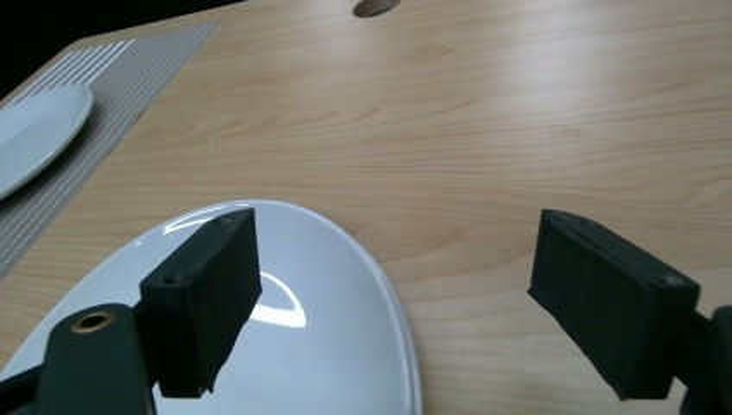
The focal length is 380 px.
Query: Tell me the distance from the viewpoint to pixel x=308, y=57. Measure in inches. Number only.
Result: 13.3
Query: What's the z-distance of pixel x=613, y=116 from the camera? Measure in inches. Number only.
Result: 7.8
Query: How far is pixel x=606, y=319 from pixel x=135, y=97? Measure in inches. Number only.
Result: 18.0
